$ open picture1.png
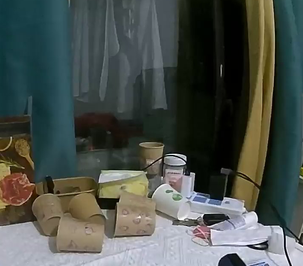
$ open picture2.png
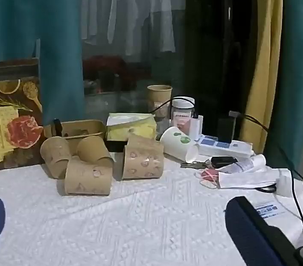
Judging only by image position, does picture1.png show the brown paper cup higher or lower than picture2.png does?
lower
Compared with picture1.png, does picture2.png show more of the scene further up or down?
down
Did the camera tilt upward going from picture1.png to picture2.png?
no
